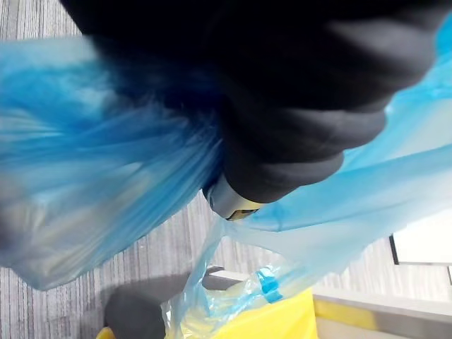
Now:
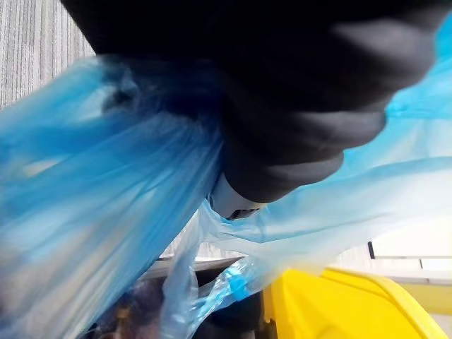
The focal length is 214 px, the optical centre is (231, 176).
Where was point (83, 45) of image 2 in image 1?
hidden
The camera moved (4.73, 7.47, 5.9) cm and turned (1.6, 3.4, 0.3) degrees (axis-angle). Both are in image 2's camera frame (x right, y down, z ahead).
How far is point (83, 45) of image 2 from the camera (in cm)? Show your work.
In image 1: hidden, so can't triangulate
Depth by eye ≈ 65.9 cm
